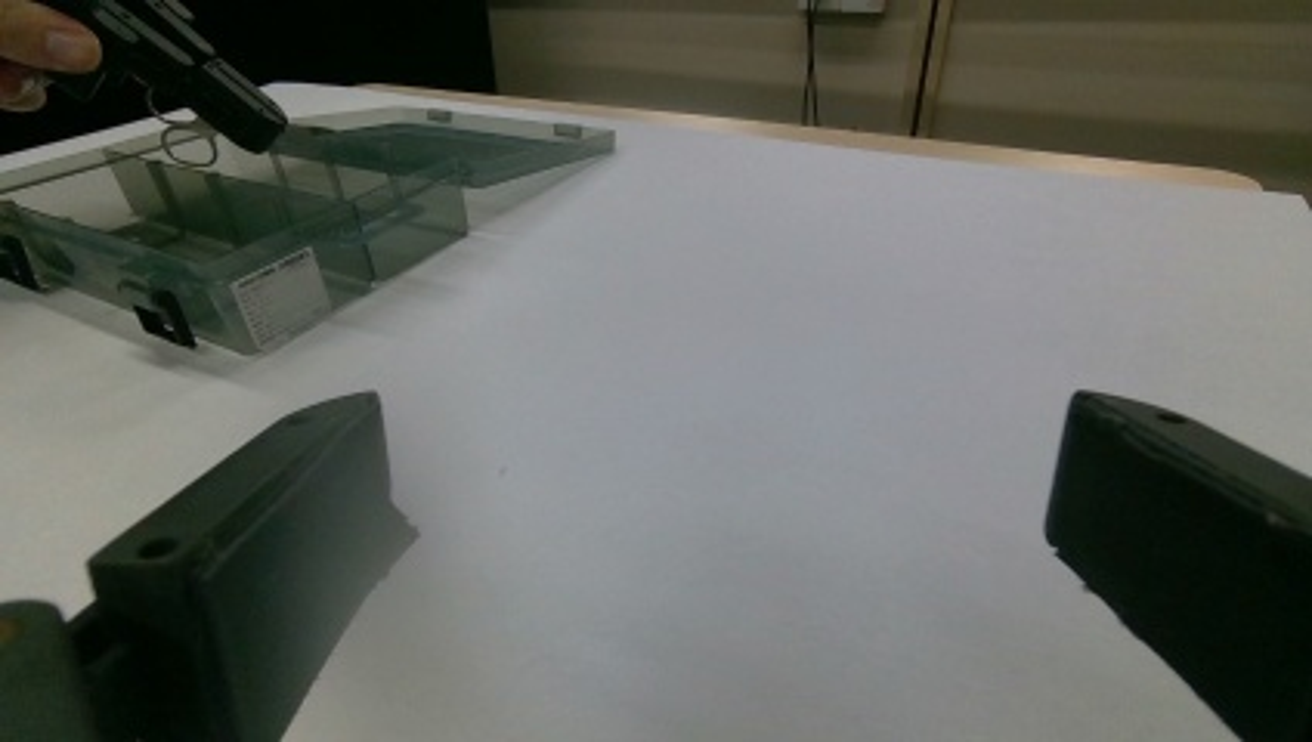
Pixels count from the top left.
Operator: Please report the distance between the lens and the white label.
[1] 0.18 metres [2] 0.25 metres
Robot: [2]
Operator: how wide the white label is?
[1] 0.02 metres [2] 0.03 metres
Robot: [2]
